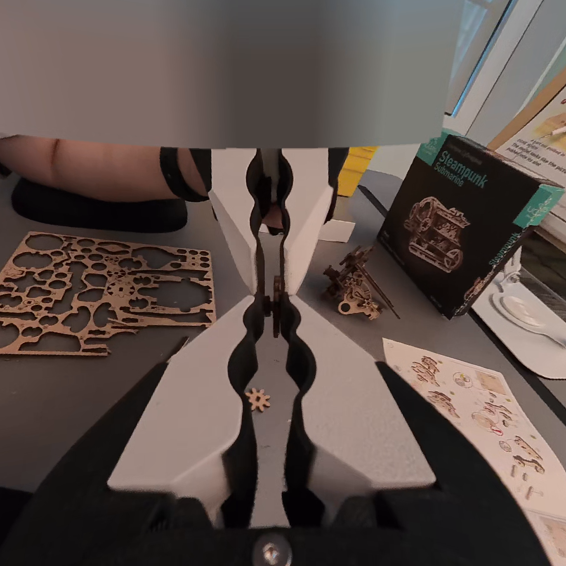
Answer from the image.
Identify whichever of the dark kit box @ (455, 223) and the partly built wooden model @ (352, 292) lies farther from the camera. The dark kit box.
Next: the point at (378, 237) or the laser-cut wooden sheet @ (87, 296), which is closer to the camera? The laser-cut wooden sheet @ (87, 296).
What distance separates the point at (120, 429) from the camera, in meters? 0.070 m.
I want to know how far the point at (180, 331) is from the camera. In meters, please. 0.288 m.
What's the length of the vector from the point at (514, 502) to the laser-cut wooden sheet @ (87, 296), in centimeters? 32.1 cm.
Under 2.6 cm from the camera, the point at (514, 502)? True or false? False.
